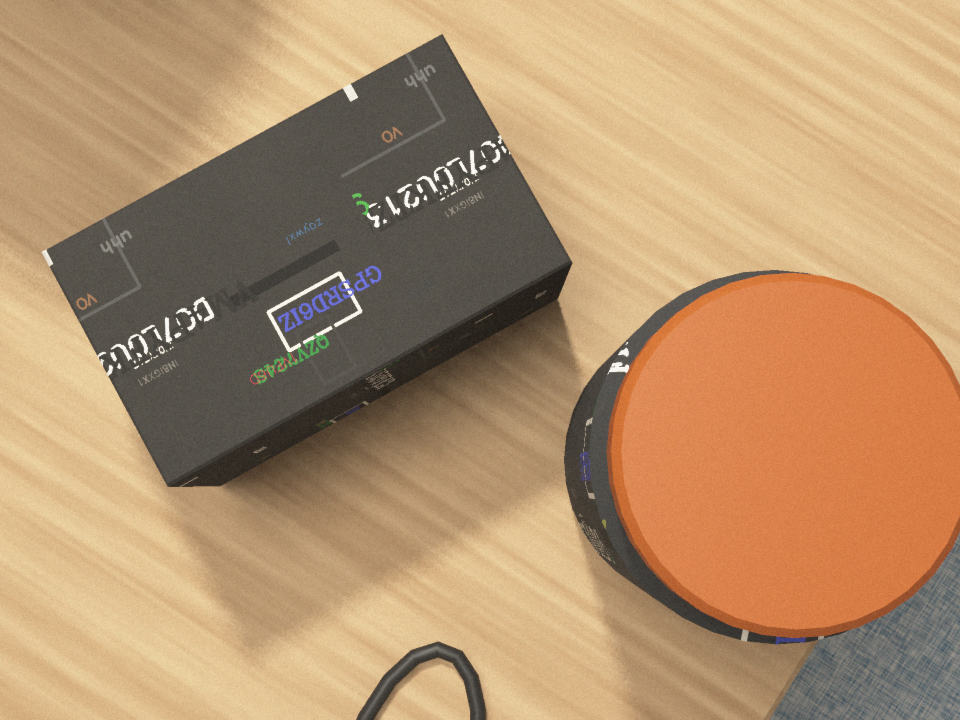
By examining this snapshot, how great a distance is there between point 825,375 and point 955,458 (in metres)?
0.032

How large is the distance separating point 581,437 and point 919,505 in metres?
0.085

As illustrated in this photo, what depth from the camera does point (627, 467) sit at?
29.7 cm

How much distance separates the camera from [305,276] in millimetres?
355

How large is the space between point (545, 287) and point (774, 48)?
119mm

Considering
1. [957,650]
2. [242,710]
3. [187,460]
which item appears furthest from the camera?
[957,650]

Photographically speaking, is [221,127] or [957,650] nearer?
[221,127]

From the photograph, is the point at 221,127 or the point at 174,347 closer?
the point at 174,347

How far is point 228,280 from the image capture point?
355mm

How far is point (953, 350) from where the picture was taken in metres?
0.426

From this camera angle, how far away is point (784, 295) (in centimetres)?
30.0

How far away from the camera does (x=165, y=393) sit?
0.353 metres

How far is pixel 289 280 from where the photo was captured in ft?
1.165

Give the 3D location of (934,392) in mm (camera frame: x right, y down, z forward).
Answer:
(95, 7, 298)

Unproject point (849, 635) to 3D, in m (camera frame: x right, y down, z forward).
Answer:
(0.279, 0.208, 1.070)

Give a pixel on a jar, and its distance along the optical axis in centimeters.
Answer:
[771,457], 29.7 centimeters

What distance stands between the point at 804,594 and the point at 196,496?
199mm

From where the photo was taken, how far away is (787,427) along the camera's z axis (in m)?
0.298
